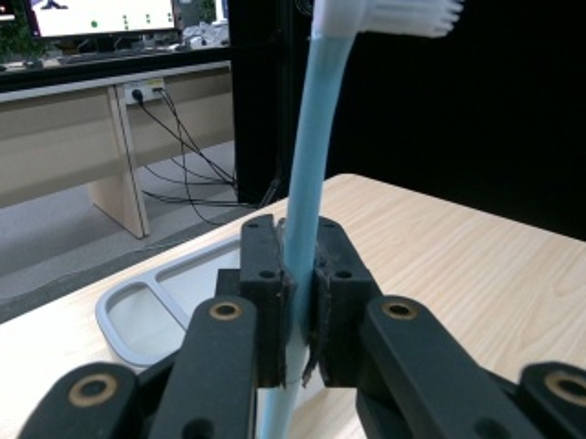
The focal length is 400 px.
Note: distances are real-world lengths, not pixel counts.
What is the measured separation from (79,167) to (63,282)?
474 mm

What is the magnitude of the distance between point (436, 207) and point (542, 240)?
132 millimetres

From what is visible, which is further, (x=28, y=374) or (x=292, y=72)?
(x=292, y=72)

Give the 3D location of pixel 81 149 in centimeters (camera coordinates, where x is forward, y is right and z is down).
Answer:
(148.7, -83.1, -27.7)

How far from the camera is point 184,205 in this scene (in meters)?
2.123

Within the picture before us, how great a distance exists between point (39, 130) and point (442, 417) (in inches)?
64.84

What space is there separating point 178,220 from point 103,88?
0.739m

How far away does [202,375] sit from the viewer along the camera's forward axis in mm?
54

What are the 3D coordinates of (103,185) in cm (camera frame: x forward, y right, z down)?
(191.0, -95.0, -17.0)

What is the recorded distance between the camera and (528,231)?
0.518 meters

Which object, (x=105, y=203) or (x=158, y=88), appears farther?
(x=105, y=203)

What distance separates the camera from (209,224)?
1939 mm

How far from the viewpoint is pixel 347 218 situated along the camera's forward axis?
0.553 metres

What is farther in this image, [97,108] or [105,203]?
[105,203]

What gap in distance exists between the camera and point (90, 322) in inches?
14.39

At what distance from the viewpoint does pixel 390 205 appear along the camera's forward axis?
0.587 meters

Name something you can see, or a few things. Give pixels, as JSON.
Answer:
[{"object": "toothbrush", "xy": [312, 156]}]

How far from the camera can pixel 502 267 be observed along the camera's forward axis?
1.474 ft
